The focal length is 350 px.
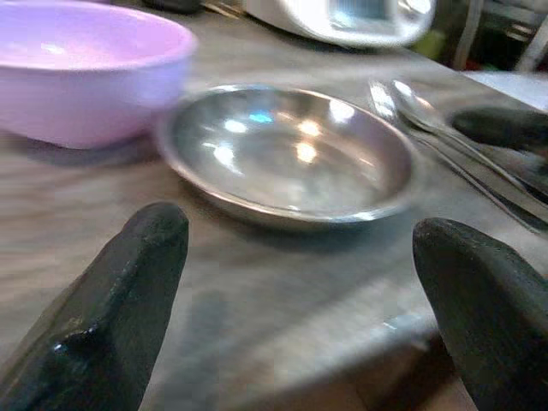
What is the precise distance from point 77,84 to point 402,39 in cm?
49.8

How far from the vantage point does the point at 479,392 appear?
6.9 centimetres

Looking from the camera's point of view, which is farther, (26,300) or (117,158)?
(117,158)

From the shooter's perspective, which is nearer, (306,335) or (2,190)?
(306,335)

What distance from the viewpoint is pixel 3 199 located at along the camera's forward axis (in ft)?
0.58

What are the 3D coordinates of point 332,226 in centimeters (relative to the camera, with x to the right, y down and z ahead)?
(2.7, 1.1, 16.7)

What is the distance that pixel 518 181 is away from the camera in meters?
0.27

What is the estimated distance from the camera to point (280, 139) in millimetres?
243

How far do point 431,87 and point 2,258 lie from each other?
0.45 meters

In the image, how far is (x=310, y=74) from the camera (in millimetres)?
399

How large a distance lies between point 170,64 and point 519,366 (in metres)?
0.19

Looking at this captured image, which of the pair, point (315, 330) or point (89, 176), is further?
point (89, 176)

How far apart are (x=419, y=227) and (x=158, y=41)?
0.23 metres

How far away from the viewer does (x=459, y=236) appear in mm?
84

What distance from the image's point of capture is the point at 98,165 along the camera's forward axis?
20.8 cm

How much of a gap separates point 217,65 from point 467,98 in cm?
29.8

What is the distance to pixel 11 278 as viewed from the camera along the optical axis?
144 mm

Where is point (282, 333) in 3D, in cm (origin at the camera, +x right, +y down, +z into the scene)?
(0.3, 5.3, 14.3)

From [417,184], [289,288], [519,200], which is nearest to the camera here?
[289,288]

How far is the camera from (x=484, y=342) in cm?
7.0

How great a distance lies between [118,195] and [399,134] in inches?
7.40

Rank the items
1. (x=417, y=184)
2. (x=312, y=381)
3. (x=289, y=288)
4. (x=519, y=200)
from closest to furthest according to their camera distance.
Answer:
(x=312, y=381) → (x=289, y=288) → (x=417, y=184) → (x=519, y=200)

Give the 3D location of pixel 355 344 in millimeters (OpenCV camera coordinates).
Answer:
(33, 59, 145)
